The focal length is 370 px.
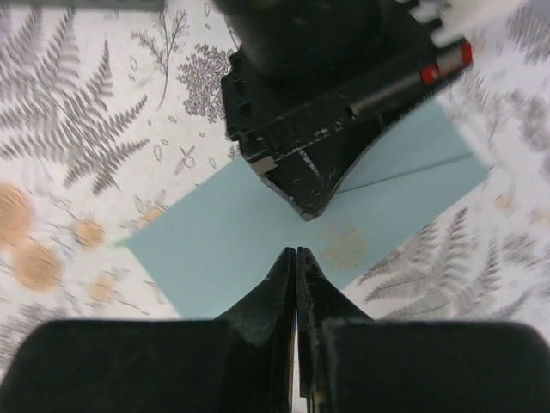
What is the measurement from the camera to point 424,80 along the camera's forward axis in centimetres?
13.8

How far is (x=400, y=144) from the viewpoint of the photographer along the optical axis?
243 mm

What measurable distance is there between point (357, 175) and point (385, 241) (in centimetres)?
4.7

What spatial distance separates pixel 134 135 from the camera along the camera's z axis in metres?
0.25

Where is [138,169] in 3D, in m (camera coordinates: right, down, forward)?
(-0.088, -0.024, 0.246)

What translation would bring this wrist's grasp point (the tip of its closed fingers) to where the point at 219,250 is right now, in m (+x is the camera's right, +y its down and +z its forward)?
(-0.044, 0.009, 0.096)

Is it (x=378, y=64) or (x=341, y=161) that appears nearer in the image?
(x=378, y=64)

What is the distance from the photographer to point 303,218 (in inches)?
9.19

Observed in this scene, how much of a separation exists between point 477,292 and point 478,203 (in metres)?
0.06

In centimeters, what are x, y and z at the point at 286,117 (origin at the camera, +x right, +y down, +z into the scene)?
(0.5, -3.4, 14.2)

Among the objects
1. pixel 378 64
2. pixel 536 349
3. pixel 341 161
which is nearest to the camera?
pixel 536 349

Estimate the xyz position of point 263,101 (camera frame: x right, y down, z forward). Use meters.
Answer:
(-0.004, -0.042, 0.152)

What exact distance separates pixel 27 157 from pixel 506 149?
0.32 metres

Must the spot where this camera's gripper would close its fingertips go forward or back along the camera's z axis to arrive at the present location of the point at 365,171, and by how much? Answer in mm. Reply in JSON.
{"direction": "forward", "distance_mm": 94}

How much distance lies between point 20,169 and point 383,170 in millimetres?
235

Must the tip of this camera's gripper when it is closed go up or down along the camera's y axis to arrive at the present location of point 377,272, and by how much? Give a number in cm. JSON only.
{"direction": "down", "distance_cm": 2.4}

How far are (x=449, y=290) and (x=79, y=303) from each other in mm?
244

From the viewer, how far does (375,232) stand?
0.798 ft

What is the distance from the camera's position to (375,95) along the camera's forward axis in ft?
0.46

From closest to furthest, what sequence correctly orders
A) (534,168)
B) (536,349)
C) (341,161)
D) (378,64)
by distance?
(536,349), (378,64), (341,161), (534,168)

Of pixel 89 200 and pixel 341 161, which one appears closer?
pixel 341 161

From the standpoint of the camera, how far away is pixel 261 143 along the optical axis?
0.479 feet

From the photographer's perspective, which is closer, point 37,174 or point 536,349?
point 536,349

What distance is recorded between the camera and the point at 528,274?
24.2cm

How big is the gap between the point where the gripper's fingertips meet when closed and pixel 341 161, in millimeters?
69

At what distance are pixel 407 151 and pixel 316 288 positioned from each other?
175 mm

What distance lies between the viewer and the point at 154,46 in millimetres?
246
